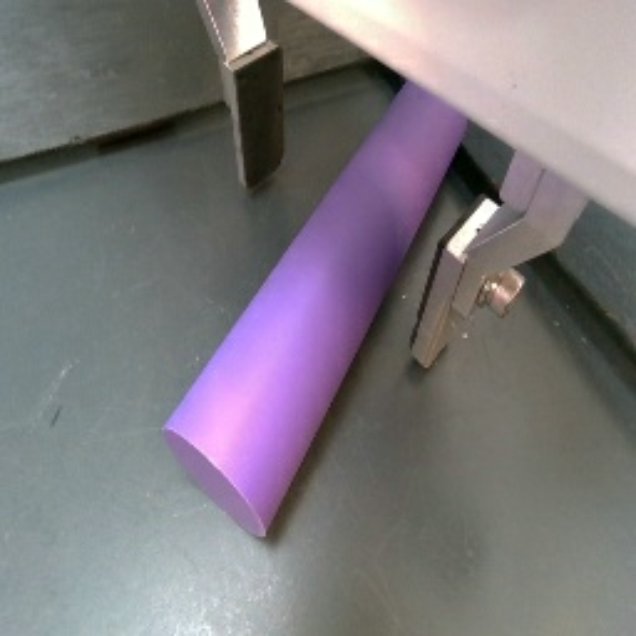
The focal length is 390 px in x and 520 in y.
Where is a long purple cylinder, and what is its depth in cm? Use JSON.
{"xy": [249, 423], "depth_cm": 9.0}
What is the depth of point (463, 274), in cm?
10.8
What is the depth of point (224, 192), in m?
0.174
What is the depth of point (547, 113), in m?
0.059
